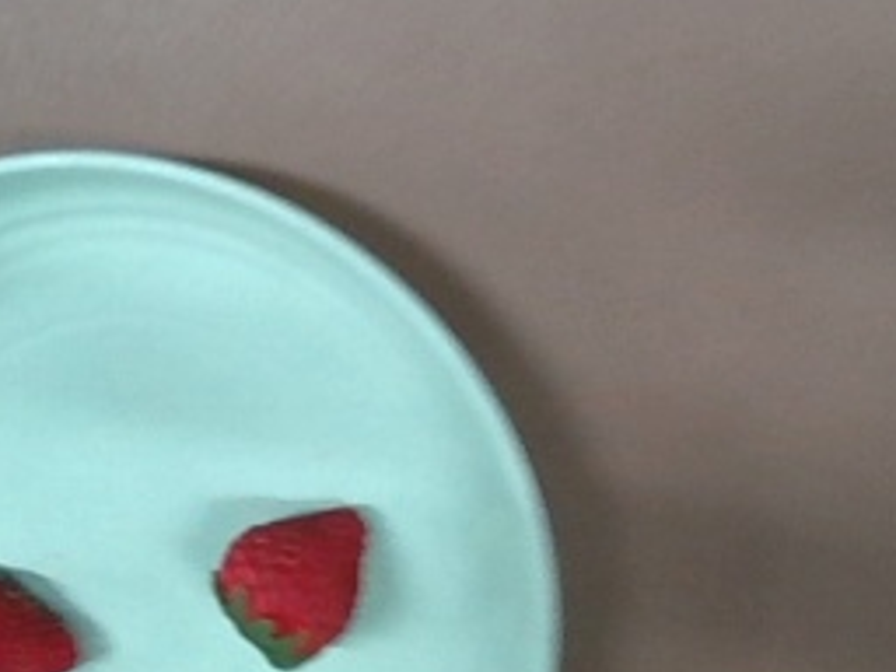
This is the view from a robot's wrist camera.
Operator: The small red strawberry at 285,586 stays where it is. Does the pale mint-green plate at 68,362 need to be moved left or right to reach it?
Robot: right
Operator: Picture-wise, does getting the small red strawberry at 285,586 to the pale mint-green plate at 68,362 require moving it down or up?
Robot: up
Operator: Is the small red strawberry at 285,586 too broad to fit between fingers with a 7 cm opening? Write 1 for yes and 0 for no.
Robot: 0
